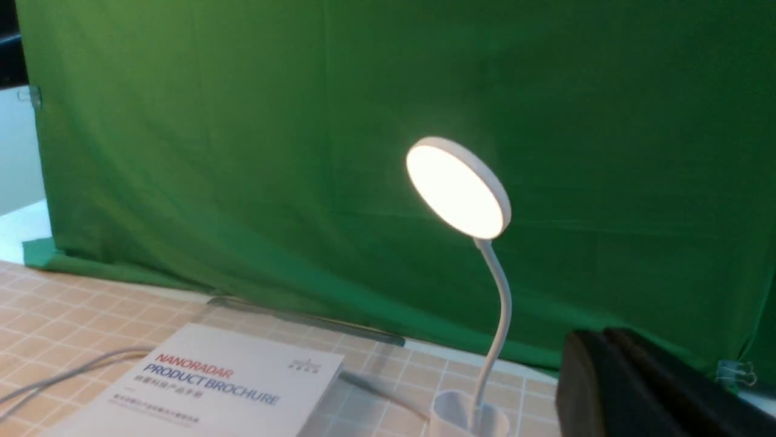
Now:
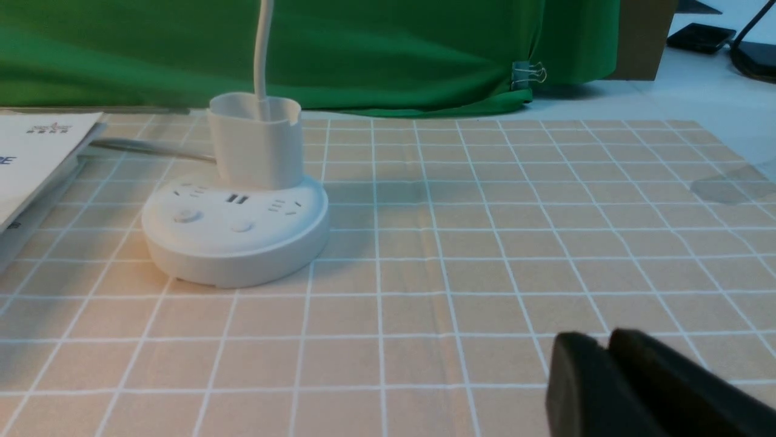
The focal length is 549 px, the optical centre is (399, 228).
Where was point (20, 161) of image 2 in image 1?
[283, 403]
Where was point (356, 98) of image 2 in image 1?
[552, 359]
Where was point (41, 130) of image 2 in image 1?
[298, 366]
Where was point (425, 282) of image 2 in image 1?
out of view
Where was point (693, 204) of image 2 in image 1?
out of view
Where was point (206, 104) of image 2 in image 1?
[419, 340]
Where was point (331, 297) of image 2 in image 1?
out of view
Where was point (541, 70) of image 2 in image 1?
[750, 374]
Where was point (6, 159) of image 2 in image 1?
[273, 399]
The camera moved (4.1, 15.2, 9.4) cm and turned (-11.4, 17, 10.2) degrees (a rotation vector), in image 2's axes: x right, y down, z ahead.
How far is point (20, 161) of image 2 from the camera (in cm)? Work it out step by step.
Same point in image 1: (283, 403)
Lens distortion: small
Corrected for the turn = (283, 403) rotated by (11.4, -17, -10.2) degrees = (134, 334)
Parallax in y = 334 - 161 = 173 px
Pixels from centre = 334 - 228 = 106 px
Depth = (focal length × move down - pixels from centre × move ahead) / parallax = (549 × 15.2 - 106 × 9.4) / 173 = (8344.8 - 996.4) / 173 = 7348.4 / 173 = 42.5 cm
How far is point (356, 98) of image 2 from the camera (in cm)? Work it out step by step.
Same point in image 1: (552, 359)
Lens distortion: small
Corrected for the turn = (552, 359) rotated by (11.4, -17, -10.2) degrees = (394, 231)
Parallax in y = 231 - 98 = 133 px
Pixels from centre = 231 - 228 = 3 px
Depth = (focal length × move down - pixels from centre × move ahead) / parallax = (549 × 15.2 - 3 × 9.4) / 133 = (8344.8 - 28.2) / 133 = 8316.6 / 133 = 62.5 cm
